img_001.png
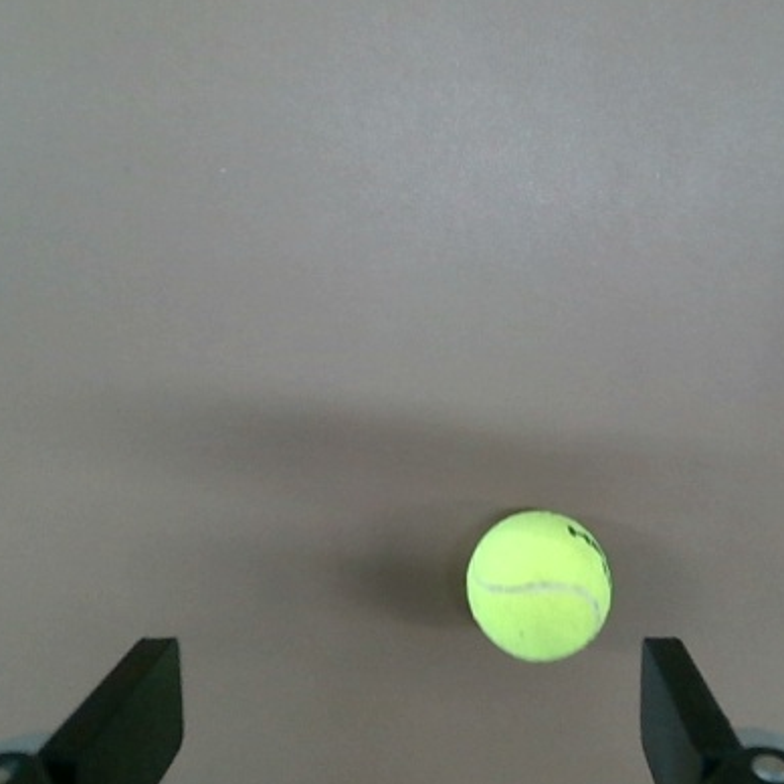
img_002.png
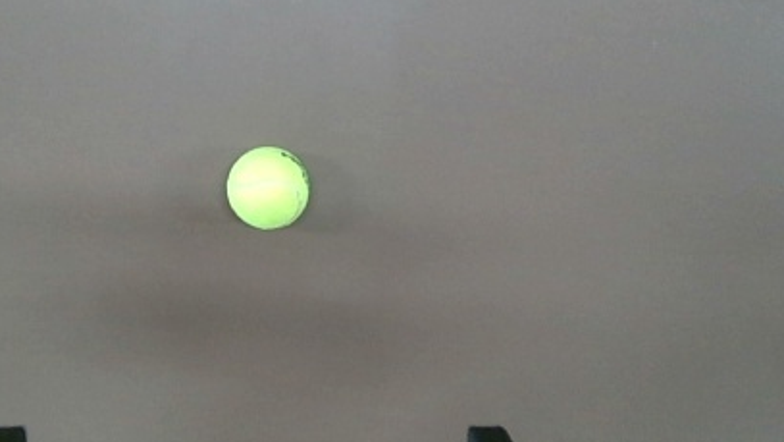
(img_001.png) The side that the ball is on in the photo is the right.
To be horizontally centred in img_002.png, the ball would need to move right.
